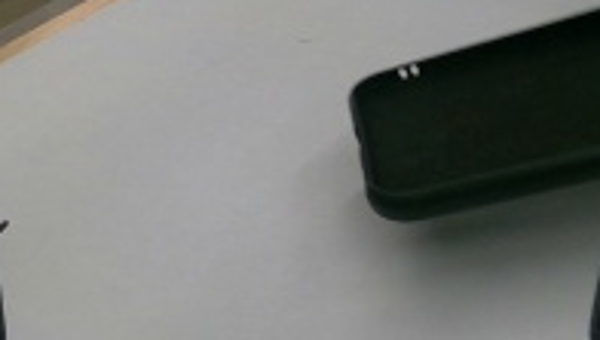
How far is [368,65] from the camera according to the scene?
1.070 feet

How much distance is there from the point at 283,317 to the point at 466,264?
0.060 meters

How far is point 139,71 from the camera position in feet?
1.254

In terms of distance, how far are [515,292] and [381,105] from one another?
7.8 cm

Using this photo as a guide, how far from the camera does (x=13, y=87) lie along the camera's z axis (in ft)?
1.329

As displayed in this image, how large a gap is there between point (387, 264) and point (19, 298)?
13.8cm

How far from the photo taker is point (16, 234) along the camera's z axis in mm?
277

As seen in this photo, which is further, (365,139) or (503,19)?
(503,19)

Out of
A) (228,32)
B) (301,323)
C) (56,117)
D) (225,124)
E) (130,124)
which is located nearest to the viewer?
(301,323)

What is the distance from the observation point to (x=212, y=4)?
0.440 metres

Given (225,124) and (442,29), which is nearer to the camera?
(225,124)

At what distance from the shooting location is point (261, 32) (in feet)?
1.269

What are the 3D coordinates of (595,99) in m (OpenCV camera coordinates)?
(0.088, -0.021, 0.211)

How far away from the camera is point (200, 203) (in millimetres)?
267

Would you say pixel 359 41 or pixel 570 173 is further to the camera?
pixel 359 41

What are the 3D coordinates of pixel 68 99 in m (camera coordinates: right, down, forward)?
(-0.134, -0.041, 0.373)

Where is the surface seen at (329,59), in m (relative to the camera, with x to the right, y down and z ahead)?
(0.014, -0.055, 0.342)

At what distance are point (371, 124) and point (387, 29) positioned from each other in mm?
135

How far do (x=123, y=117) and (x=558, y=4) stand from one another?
0.723 feet

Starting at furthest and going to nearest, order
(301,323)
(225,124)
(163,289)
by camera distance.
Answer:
1. (225,124)
2. (163,289)
3. (301,323)

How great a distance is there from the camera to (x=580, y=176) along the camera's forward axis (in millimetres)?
184

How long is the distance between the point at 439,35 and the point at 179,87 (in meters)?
0.135

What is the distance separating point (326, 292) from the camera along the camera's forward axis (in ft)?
0.705
